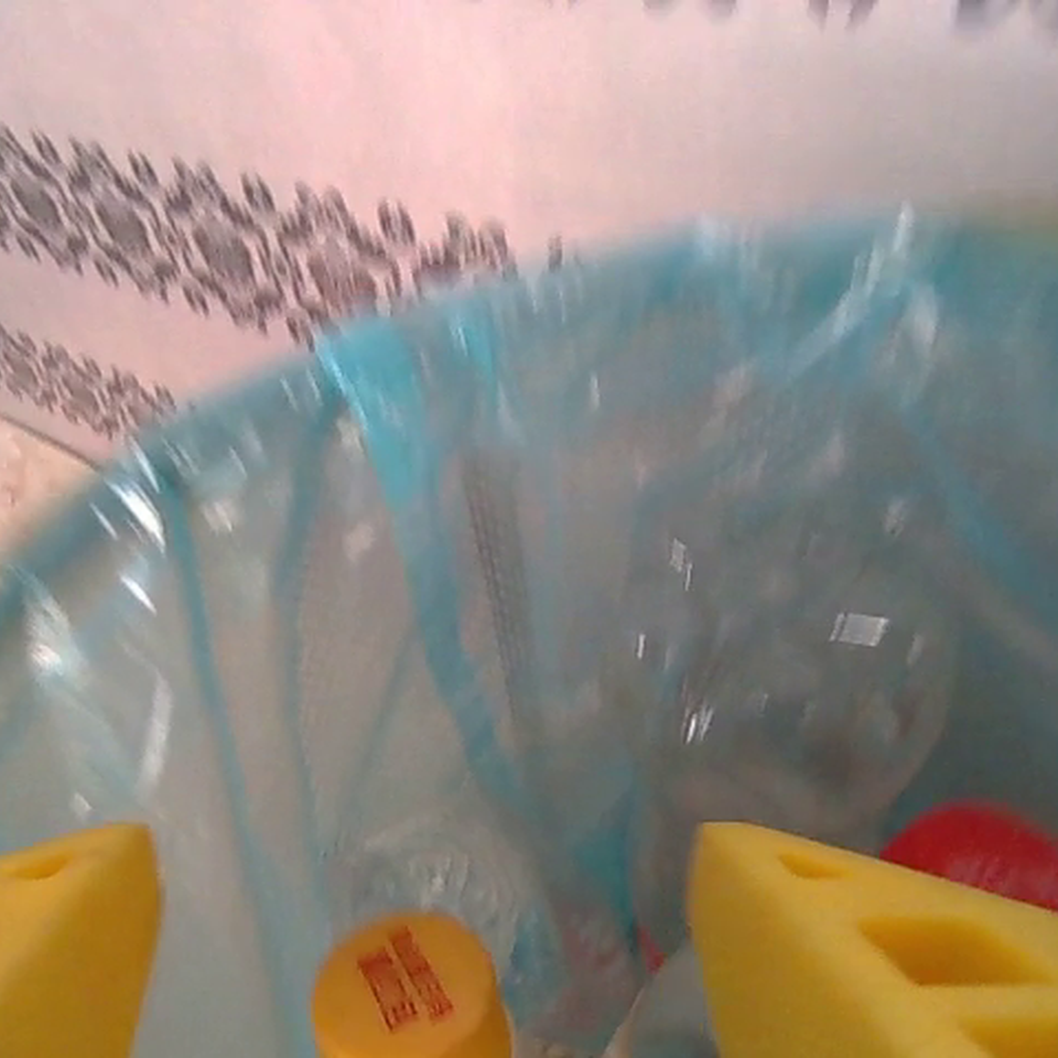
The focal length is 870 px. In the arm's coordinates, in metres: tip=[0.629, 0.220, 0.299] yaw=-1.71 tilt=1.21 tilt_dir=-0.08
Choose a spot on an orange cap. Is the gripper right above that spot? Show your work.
Orange cap: pixel (411, 999)
Going straight down, the gripper lands at: (478, 1004)
Error right in the image ≈ -0.010 m
Error up in the image ≈ 0.002 m
Image right, in the arm's axes = (cos(yaw), sin(yaw)) = (cos(-1.71), sin(-1.71)) = (-0.139, -0.990)
Image up, in the arm's axes = (-sin(yaw), cos(yaw)) = (0.990, -0.139)
Move = error right * image right + error up * image up = -0.010 * (-0.139, -0.990) + 0.002 * (0.990, -0.139) = (0.003, 0.010) m
New position = tip + move = (0.629, 0.220) + (0.003, 0.010) = (0.632, 0.230) m
Length of the move = sqrt(0.003^2 + 0.010^2) = 0.010 m
Lined up (within 0.02 m)? 0.010 < 0.02, so yes
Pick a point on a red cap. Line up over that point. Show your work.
Red cap: pixel (995, 860)
Going straight down, the gripper lands at: (478, 1004)
Error right in the image ≈ 0.076 m
Error up in the image ≈ 0.012 m
Image right, in the arm's axes = (cos(yaw), sin(yaw)) = (cos(-1.71), sin(-1.71)) = (-0.139, -0.990)
Image up, in the arm's axes = (-sin(yaw), cos(yaw)) = (0.990, -0.139)
Move = error right * image right + error up * image up = 0.076 * (-0.139, -0.990) + 0.012 * (0.990, -0.139) = (0.001, -0.077) m
New position = tip + move = (0.629, 0.220) + (0.001, -0.077) = (0.630, 0.143) m
Length of the move = sqrt(0.001^2 + (-0.077)^2) = 0.077 m
Lined up before the move (within 0.02 m)? 0.077 >= 0.02, so no
